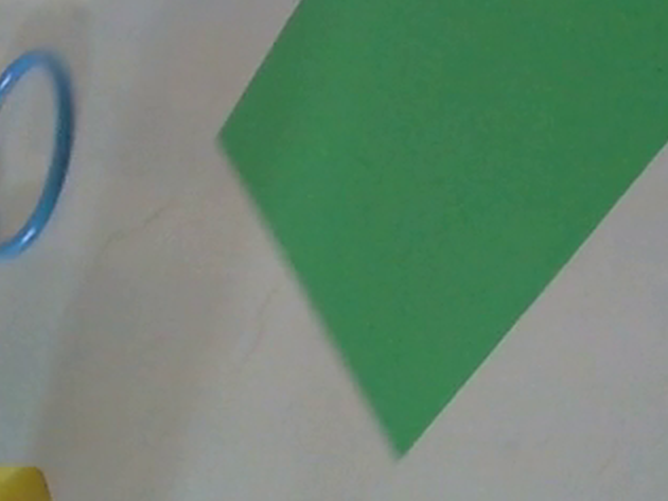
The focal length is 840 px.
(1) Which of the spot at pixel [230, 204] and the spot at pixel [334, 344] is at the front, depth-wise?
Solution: the spot at pixel [334, 344]
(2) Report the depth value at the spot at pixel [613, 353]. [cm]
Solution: approx. 23.8 centimeters
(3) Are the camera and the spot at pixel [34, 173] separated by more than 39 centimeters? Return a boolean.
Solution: true
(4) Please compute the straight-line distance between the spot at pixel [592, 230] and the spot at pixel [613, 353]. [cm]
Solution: approx. 3.8 centimeters
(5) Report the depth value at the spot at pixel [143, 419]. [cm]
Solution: approx. 42.5 centimeters
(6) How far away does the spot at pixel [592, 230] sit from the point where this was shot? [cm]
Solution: approx. 24.9 centimeters
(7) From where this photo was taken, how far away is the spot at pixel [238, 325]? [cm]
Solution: approx. 37.9 centimeters
